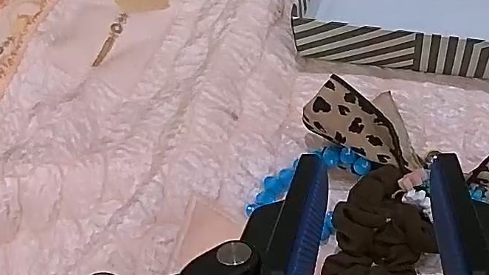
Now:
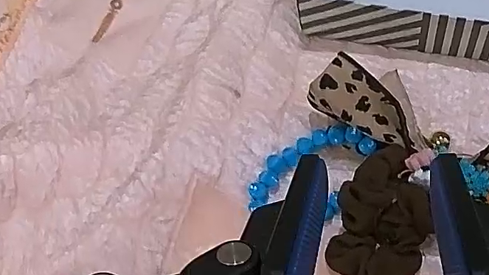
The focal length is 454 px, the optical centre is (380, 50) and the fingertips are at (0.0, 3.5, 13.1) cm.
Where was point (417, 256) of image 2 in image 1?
[412, 274]
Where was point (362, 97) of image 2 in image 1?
[355, 119]
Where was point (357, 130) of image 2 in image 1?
[351, 151]
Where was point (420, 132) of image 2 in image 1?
[414, 151]
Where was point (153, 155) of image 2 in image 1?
[153, 177]
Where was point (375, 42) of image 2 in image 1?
[370, 63]
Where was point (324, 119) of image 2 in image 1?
[320, 140]
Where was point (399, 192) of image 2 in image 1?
[393, 211]
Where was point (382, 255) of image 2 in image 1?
[377, 273]
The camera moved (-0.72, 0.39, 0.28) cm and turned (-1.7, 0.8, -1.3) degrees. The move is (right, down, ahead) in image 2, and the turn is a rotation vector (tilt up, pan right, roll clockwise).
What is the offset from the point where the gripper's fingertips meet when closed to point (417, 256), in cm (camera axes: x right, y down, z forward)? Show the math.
In image 1: (412, 274)
Lens distortion: large, but it has little effect on this depth
With the camera's turn undone = (412, 274) rotated by (1.7, -0.8, 1.3) degrees = (400, 258)
Disparity in x = 400 - 417 = -17 px
Pixels from centre = 400 - 380 = 20 px
Depth = (focal length * move right - pixels from centre * move ahead) / disparity = (454 * (-0.72) - 20 * 0.28) / (-17) = (-326.88 - 5.6) / (-17) = -332.48 / (-17) = 19.6 cm
Right of the camera ≈ 1.7 cm
Down from the camera ≈ 9.6 cm
Offset = (right, down, depth) - fingertips = (1.7, 9.6, 19.6) - (0.0, 3.5, 13.1) = (1.7, 6.1, 6.5) cm
Is that point where the fingertips would close? no
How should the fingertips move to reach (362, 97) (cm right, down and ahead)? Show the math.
In image 1: (355, 119)
Lens distortion: small
With the camera's turn undone = (355, 119) rotated by (1.7, -0.8, 1.3) degrees = (347, 105)
Disparity in x = 347 - 362 = -15 px
Pixels from centre = 347 - 380 = -33 px
Depth = (focal length * move right - pixels from centre * move ahead) / disparity = (454 * (-0.72) - (-33) * 0.28) / (-15) = (-326.88 - (-9.24)) / (-15) = -317.64 / (-15) = 21.2 cm
Right of the camera = (x - centre x) * depth / focal length = (362 - 380) * 21.2 / 454 = -0.8 cm
Down from the camera = (y - centre y) * depth / focal length = (97 - 50) * 21.2 / 454 = 2.2 cm
Offset = (right, down, depth) - fingertips = (-0.8, 2.2, 21.2) - (0.0, 3.5, 13.1) = (-0.8, -1.3, 8.1) cm
Is that point where the fingertips would close? no
